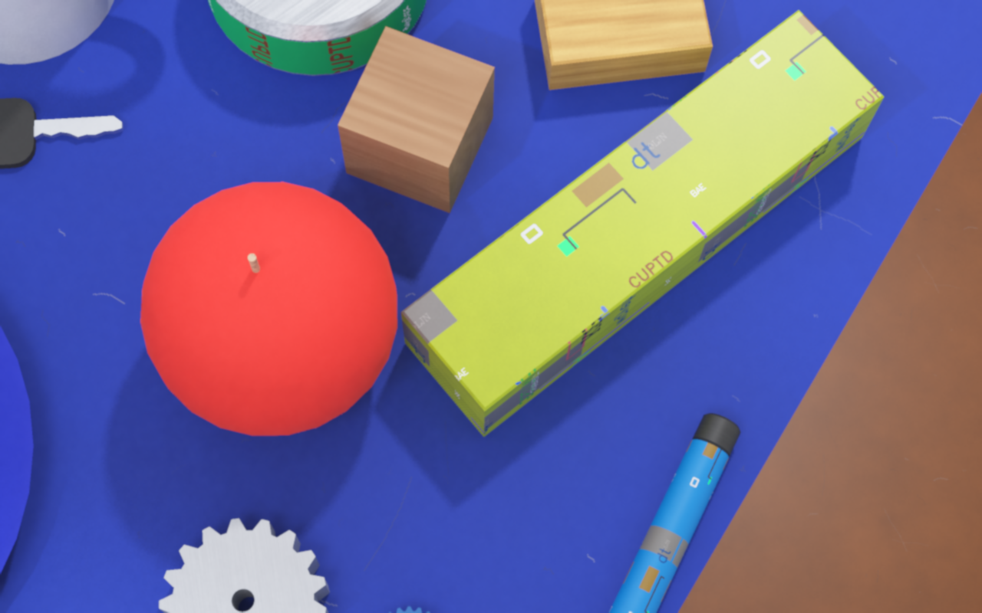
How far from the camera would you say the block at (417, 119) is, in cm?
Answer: 56 centimeters, roughly.
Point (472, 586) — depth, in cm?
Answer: 55 centimeters from the camera.
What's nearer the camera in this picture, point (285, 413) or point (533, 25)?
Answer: Going with point (285, 413).
